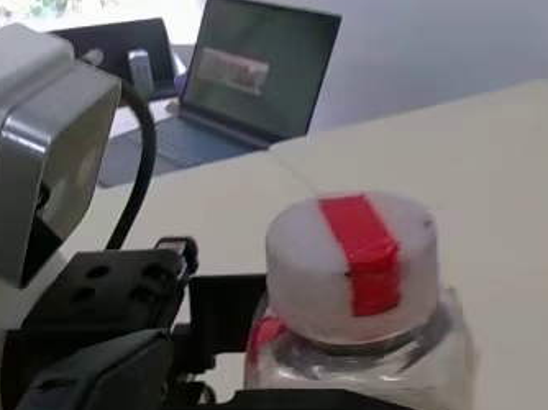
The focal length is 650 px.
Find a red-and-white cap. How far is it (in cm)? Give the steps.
Position in the image: (348, 266)
Edges: (268, 273), (437, 263)
Span in pixels = √((437 − 268)² + (273 − 263)²) = 169 px
Actual span ≈ 3.4 cm
Distance from the camera = focal length × actual span / span in pixels = 650 × 3.4 / 169 = 13.1 cm
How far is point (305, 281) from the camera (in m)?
0.12
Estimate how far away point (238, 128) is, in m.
0.98
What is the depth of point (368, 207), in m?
0.14
